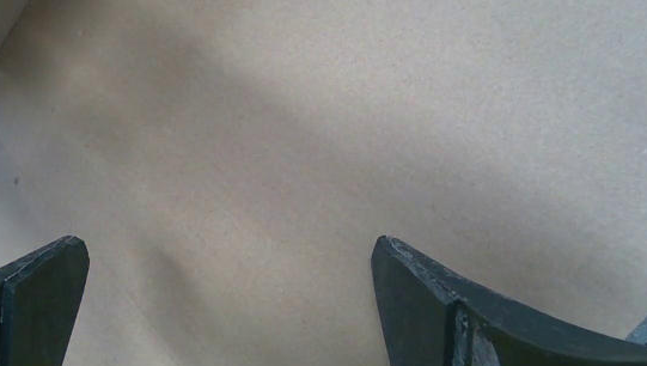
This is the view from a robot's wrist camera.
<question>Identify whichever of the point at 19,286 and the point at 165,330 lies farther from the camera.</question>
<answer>point at 165,330</answer>
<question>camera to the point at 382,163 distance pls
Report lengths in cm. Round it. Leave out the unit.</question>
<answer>16</answer>
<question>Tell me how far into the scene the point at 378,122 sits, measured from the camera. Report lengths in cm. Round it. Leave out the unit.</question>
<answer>16</answer>
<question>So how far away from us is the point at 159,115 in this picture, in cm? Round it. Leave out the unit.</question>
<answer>19</answer>
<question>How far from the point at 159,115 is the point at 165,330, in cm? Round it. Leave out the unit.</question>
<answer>8</answer>
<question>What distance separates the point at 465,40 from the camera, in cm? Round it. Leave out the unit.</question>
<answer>16</answer>
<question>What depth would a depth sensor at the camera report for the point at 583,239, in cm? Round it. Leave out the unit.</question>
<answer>14</answer>
